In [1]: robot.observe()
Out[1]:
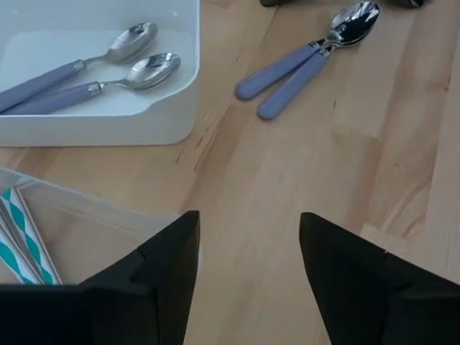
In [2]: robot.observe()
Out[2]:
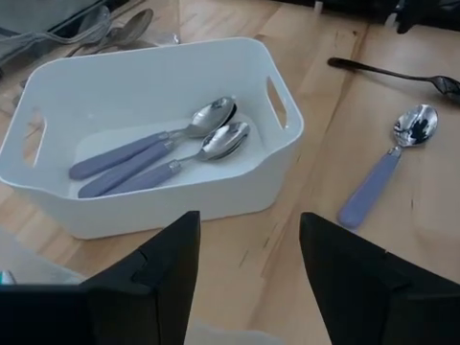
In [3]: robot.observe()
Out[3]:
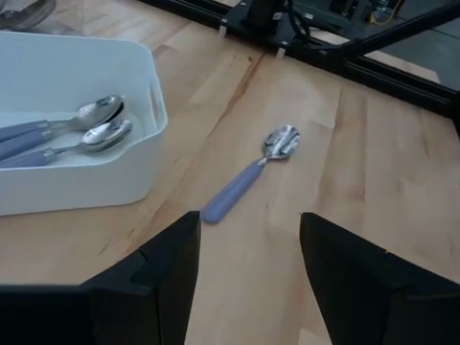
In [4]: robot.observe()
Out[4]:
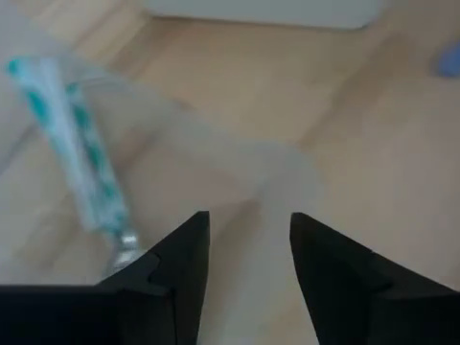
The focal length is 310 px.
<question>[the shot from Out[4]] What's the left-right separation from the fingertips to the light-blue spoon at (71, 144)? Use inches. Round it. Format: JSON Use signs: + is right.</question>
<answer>{"right_in": -4}</answer>
